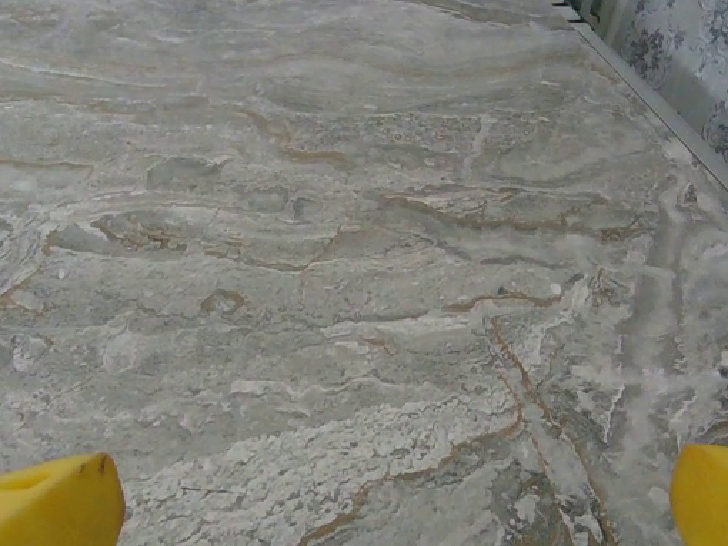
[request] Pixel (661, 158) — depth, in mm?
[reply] 270 mm.
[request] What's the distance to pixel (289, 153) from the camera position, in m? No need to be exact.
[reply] 0.26 m.
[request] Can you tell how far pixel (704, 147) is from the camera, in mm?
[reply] 281 mm.
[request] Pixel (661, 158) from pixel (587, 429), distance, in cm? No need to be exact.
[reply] 16 cm.
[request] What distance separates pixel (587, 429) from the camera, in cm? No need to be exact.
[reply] 17 cm.
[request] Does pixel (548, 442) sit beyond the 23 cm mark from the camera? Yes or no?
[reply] No.
